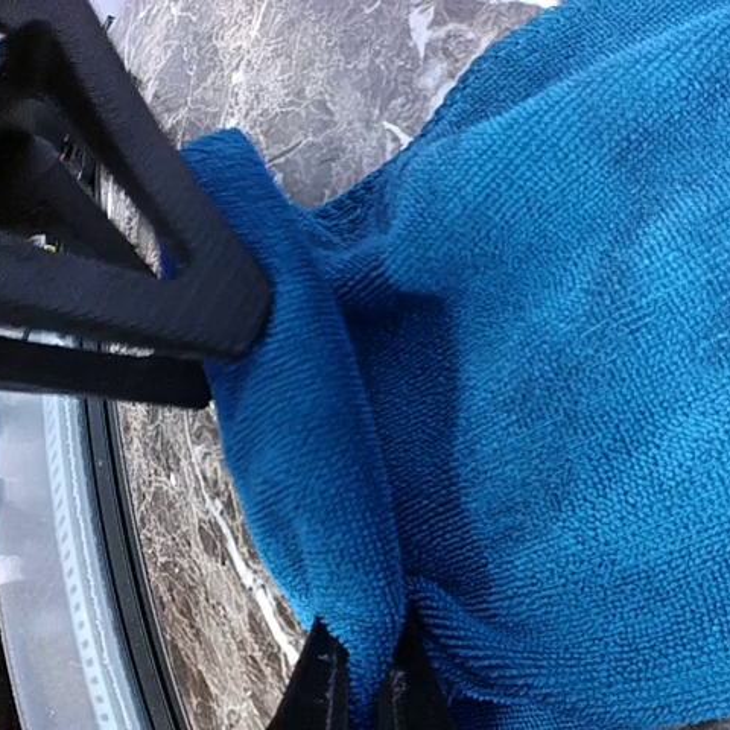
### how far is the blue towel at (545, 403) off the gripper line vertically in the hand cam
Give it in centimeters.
Up: 5.0 centimetres.

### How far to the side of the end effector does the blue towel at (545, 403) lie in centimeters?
Right: 2.7 centimetres.

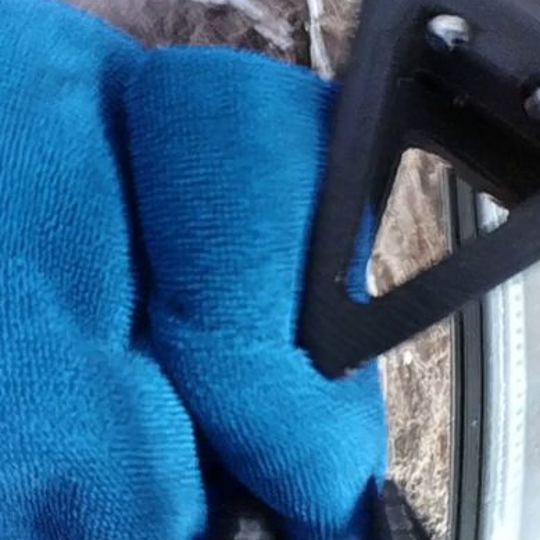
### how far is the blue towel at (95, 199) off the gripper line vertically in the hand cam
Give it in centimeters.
Up: 6.4 centimetres.

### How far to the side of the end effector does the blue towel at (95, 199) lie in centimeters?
Left: 3.9 centimetres.

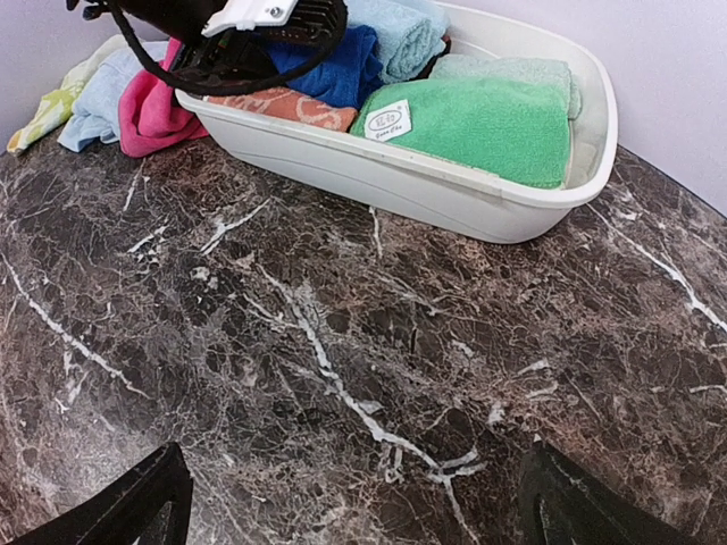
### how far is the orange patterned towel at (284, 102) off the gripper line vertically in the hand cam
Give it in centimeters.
Up: 8.6 centimetres.

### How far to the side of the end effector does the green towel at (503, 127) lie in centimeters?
Right: 9.3 centimetres.

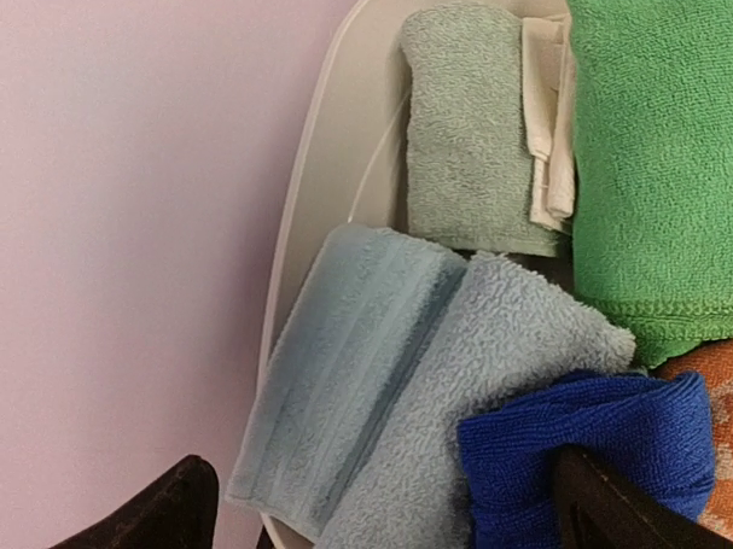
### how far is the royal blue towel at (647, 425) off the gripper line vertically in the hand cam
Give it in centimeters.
Up: 2.0 centimetres.

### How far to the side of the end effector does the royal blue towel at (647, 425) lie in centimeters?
Right: 6.1 centimetres.

